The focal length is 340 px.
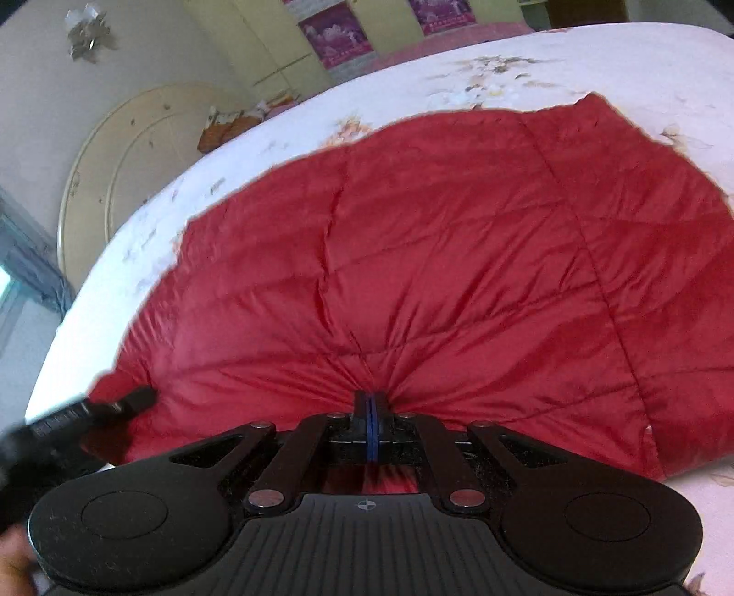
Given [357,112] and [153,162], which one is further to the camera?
[153,162]

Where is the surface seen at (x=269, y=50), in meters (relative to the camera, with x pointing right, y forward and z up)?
(-0.755, 1.882, 2.006)

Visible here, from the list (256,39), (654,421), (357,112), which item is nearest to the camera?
(654,421)

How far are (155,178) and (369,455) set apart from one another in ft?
5.892

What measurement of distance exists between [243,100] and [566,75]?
2.493 m

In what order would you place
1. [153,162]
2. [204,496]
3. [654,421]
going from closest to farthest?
[204,496] → [654,421] → [153,162]

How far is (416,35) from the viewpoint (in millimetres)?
1762

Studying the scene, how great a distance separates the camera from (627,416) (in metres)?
0.114

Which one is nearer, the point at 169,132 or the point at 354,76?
the point at 169,132

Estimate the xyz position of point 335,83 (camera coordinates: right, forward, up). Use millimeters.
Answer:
(-261, 2136, 1785)

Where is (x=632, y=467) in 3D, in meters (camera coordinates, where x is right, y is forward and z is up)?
(0.112, 0.102, -0.064)

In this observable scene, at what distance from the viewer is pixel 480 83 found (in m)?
0.360

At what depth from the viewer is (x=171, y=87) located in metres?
1.403

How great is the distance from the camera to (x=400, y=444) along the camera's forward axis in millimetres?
89

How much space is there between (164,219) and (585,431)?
28.76 inches

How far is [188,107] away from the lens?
1.542 meters

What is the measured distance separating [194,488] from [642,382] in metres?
0.170

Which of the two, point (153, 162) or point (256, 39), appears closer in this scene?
point (153, 162)

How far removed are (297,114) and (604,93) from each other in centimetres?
52.1

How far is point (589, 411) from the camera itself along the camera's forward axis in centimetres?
12.3

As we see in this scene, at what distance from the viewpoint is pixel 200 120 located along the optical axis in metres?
1.632

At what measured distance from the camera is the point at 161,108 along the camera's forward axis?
4.419 feet

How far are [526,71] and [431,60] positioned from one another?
21.0 centimetres
